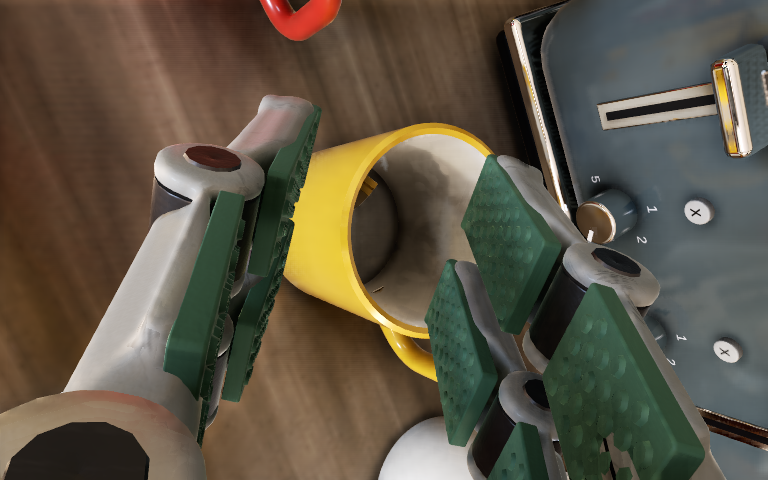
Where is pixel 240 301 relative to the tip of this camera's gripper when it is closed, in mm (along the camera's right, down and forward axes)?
(-27, 8, -18)

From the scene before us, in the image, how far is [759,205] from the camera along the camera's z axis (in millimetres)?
235

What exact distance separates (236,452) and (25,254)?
129 millimetres

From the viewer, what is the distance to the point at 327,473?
0.973 feet

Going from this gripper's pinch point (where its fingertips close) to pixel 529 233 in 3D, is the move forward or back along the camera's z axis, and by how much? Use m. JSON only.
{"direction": "back", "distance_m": 0.027}

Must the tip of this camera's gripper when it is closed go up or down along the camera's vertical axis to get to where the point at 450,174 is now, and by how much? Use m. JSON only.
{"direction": "up", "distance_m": 0.032}

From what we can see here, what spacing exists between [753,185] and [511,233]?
17.9cm

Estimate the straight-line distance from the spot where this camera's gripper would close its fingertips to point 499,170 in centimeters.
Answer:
3.3

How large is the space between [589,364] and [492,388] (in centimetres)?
3.4

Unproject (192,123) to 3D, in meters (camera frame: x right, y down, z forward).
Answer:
(-0.086, -0.052, 0.254)

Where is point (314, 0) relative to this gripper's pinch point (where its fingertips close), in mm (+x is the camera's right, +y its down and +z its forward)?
(-24, -91, 77)

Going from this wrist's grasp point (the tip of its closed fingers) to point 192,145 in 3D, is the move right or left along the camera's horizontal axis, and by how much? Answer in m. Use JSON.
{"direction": "left", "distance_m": 0.028}

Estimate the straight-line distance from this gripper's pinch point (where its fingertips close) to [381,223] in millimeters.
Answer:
169

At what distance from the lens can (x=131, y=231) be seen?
244 millimetres

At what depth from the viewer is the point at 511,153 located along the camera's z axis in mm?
346

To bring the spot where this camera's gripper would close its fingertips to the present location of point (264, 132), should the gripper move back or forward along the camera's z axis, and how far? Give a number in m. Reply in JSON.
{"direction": "back", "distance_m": 0.026}

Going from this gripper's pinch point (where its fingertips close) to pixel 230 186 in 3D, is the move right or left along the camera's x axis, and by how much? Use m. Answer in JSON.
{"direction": "left", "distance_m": 0.020}

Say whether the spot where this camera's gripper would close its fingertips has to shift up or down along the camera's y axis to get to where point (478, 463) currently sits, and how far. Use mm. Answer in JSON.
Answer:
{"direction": "down", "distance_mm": 40}

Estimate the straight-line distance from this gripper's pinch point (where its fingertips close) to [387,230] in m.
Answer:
0.171

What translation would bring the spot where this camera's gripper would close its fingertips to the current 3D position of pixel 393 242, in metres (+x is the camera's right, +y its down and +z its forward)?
(0.006, -0.002, 0.173)
